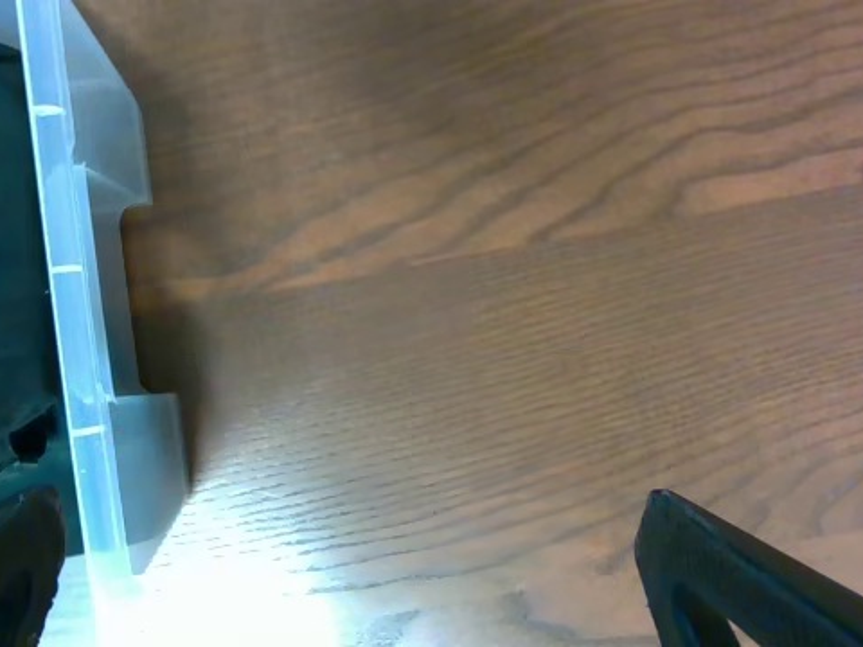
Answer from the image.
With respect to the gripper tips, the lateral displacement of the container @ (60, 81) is 9.6 centimetres left.
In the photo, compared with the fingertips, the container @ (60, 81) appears higher.
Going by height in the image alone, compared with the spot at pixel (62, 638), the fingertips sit higher.
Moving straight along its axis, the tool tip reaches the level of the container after 13.4 centimetres.
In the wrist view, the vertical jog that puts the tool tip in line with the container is 6.4 centimetres up.
